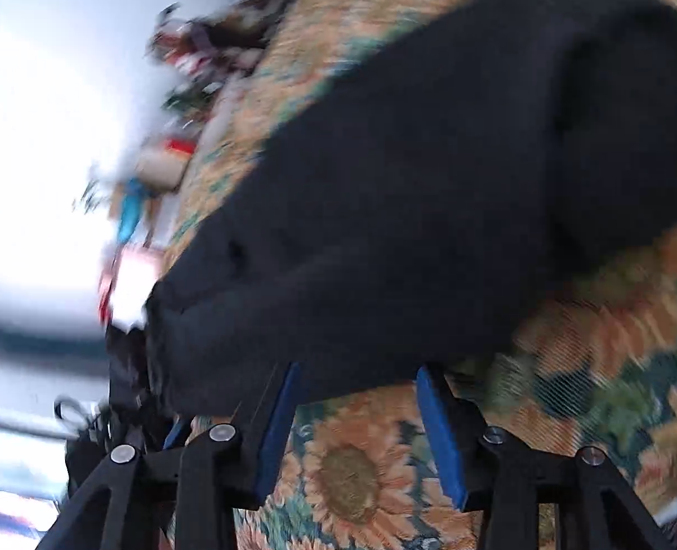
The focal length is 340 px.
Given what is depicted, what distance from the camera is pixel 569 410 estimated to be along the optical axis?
92 millimetres

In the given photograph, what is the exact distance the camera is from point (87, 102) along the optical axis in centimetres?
169.0

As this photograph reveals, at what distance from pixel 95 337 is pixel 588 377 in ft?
10.989

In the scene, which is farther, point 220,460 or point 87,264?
point 87,264

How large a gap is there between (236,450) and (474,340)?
0.090m

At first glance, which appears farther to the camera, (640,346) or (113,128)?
(113,128)

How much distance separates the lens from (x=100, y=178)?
2022 mm

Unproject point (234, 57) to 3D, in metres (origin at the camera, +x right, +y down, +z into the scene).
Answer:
(-0.637, -1.306, 1.702)

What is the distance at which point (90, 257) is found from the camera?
7.277ft

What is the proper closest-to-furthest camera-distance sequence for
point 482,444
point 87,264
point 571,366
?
point 482,444 < point 571,366 < point 87,264

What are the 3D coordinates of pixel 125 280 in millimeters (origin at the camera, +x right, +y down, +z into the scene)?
(-1543, 33, 2147)

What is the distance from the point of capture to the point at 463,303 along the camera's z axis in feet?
0.388

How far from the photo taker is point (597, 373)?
0.088m

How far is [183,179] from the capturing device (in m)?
2.076

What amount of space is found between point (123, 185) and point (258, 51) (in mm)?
1265

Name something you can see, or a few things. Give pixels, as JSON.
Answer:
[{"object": "cloth", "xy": [461, 168]}]

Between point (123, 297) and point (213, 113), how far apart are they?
1.472m

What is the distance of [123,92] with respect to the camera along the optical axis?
1820mm
